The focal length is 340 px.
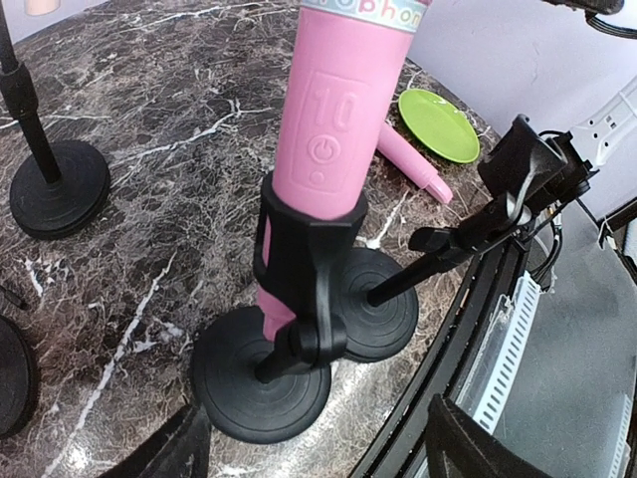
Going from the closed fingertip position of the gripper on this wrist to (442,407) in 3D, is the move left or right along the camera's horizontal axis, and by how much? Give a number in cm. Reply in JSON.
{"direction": "right", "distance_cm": 3.4}

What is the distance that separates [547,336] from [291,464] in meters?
0.377

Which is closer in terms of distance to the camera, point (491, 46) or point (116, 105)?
point (116, 105)

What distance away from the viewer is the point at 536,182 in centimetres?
16.4

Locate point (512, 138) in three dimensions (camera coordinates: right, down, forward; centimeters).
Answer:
(11.5, -5.8, 16.6)

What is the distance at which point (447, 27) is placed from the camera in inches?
21.58

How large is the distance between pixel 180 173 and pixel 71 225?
0.394 ft

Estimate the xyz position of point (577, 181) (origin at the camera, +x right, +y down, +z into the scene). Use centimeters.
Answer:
(36.0, -7.9, 35.7)

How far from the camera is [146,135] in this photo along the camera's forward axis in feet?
1.075

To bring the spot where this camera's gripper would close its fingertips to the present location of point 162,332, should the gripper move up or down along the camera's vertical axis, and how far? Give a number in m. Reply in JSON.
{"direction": "down", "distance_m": 0.020}

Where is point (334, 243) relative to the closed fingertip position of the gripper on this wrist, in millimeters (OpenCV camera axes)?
(6, -53, 26)

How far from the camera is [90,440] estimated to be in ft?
0.638

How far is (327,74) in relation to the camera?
0.289 ft

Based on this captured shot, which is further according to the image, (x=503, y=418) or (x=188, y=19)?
(x=188, y=19)

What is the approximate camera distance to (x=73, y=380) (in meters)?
0.210

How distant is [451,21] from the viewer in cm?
53.5

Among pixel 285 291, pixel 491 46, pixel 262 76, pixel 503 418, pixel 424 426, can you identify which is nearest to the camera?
pixel 285 291

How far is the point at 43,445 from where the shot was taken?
177mm

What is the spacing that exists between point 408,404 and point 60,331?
0.320 metres

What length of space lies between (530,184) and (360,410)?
0.227m

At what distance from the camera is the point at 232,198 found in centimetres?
32.8

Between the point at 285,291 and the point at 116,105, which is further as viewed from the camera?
the point at 116,105

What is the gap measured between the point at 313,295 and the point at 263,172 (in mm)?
251

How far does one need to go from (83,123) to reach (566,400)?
70.8 centimetres

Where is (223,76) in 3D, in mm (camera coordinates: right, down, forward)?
(-113, -214, 402)

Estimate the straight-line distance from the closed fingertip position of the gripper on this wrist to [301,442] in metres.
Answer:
0.191

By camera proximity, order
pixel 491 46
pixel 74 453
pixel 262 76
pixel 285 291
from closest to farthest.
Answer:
pixel 285 291 → pixel 74 453 → pixel 262 76 → pixel 491 46
